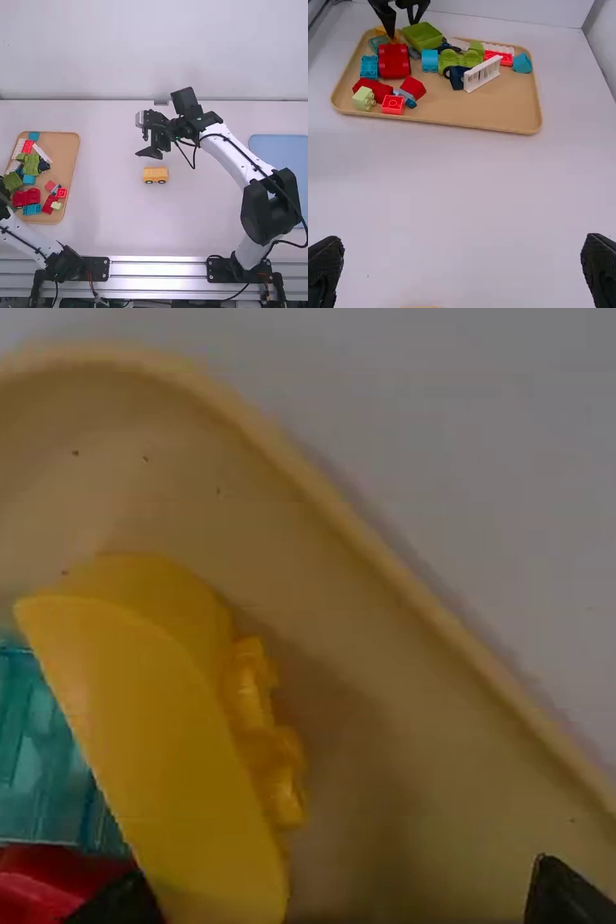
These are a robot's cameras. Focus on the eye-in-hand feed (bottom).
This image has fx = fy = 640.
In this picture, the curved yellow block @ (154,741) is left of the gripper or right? The curved yellow block @ (154,741) is positioned to the gripper's left.
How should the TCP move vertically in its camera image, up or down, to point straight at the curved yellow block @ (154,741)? In the wrist camera frame, the gripper points at the curved yellow block @ (154,741) by going up.
